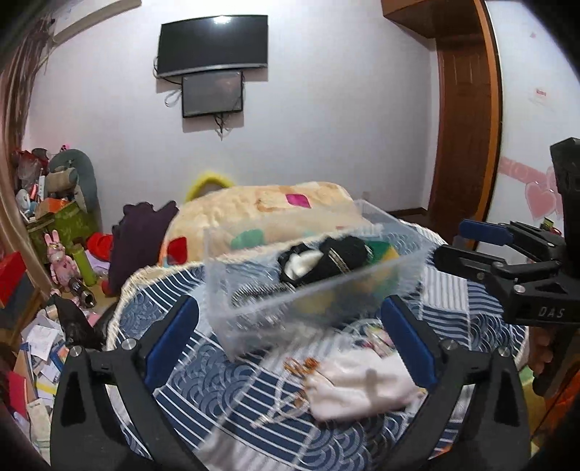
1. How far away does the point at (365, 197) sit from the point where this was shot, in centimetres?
About 190.9 centimetres.
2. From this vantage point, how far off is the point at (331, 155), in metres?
I'd estimate 1.632 metres.
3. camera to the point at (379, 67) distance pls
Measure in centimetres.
Close to 137.7 centimetres.
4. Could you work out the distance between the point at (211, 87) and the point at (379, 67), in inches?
Roughly 53.6 inches in a straight line.
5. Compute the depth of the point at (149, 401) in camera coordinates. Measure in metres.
It's about 0.037 metres away.
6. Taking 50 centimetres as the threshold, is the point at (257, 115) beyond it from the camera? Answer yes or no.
Yes
